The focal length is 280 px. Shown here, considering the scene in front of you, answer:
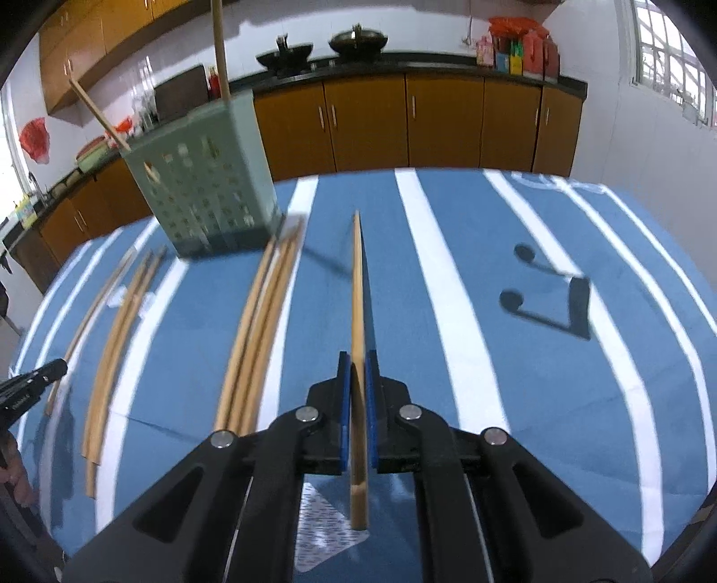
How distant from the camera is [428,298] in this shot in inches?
7.80

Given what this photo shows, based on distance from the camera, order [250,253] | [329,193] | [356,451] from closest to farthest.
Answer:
[356,451] → [250,253] → [329,193]

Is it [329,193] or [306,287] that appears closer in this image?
[306,287]

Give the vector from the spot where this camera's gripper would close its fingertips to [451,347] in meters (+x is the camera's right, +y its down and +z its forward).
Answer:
(0.059, -0.001, 0.038)

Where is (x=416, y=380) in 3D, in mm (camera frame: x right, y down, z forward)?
(35, 52, 155)

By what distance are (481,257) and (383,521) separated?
0.696 ft

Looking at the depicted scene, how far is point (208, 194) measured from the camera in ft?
0.705

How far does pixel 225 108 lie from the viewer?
154 mm

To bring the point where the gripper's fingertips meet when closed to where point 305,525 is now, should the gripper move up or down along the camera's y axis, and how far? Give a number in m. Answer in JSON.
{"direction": "down", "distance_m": 0.083}

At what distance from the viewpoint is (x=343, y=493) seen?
11.4 centimetres

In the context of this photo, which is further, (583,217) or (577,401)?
(583,217)

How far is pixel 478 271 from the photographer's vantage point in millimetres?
212

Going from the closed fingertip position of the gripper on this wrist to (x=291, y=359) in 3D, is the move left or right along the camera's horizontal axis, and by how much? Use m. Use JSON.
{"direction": "left", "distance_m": 0.044}

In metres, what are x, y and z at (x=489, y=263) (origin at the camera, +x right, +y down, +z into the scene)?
(0.114, -0.025, 0.217)

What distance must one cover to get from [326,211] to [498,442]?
277 mm

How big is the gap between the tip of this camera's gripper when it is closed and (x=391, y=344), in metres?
0.050

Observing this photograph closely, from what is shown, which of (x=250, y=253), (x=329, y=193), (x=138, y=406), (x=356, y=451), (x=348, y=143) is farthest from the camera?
(x=348, y=143)

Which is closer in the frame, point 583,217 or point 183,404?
point 183,404

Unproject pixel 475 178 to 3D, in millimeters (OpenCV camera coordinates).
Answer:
(163, -158, 333)

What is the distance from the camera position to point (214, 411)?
15.0 centimetres

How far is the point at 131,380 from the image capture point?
0.541ft

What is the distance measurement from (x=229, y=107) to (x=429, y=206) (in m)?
0.222

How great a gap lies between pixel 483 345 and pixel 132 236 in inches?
20.18

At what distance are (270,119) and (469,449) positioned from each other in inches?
55.56

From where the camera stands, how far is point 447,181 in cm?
32.7

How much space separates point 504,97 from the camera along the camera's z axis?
3.354ft

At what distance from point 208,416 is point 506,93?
5.453ft
